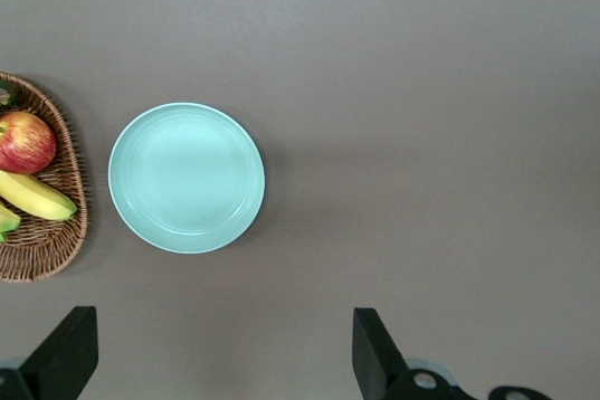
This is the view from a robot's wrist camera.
<question>Which side edge, right or left, could the red-yellow apple reach with the shorter sideways trip?</question>
<answer>Left.</answer>
<question>Suppose the picture is shown in a mirror. Does the red-yellow apple then appear on the left?</question>
<answer>No.</answer>
